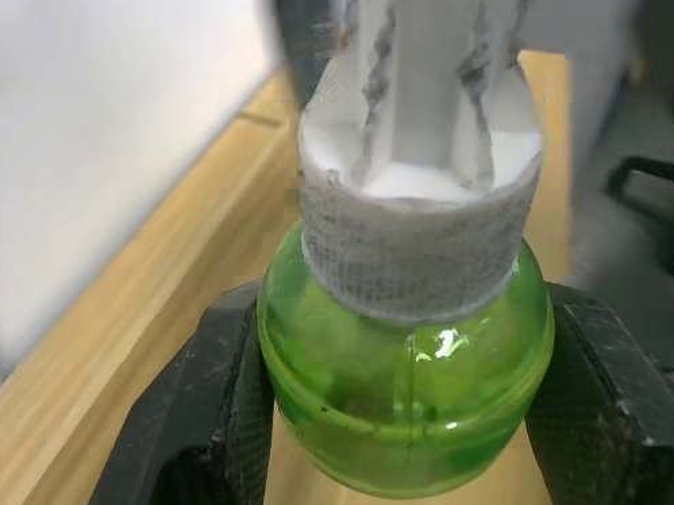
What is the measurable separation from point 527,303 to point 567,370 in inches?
0.43

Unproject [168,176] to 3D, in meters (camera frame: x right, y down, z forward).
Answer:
(-0.126, -0.057, 0.403)

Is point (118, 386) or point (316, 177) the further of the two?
point (118, 386)

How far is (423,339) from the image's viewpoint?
6.1 centimetres

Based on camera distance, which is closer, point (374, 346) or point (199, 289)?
point (374, 346)

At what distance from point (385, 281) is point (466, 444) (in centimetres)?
2.5

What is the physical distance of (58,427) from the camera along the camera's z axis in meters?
0.260

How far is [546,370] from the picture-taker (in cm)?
7.4

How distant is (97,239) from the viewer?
1.121ft

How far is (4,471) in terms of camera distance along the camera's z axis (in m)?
0.245

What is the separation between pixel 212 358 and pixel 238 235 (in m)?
0.290

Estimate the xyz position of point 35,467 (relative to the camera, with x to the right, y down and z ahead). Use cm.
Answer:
(-13.9, 9.9, 24.6)

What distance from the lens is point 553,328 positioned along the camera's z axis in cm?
7.1

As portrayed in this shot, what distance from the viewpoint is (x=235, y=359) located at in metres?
0.067

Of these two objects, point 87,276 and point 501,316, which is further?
point 87,276

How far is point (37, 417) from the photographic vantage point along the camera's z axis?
264 millimetres

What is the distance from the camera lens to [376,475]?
0.070 metres

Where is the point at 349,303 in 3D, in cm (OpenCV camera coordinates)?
(0.1, 0.6, 6.0)

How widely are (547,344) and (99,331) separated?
28.3 cm

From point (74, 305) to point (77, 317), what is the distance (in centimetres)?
1.1
